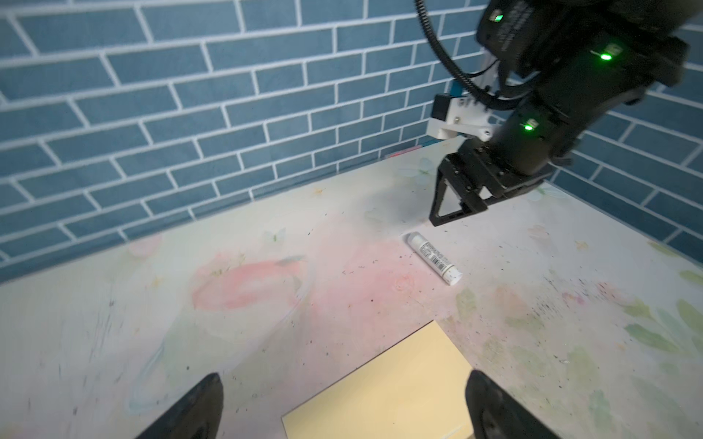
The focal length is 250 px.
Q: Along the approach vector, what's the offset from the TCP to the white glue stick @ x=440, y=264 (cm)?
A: The forward distance from the fingertips along the approach axis to the white glue stick @ x=440, y=264 is 26.0 cm.
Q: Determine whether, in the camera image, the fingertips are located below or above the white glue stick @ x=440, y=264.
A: The fingertips appear below the white glue stick @ x=440, y=264 in the camera image.
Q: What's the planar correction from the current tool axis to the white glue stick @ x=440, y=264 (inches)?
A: Aligning the claw with the white glue stick @ x=440, y=264 in the gripper frame takes 6.2 in to the right and 4.5 in down.
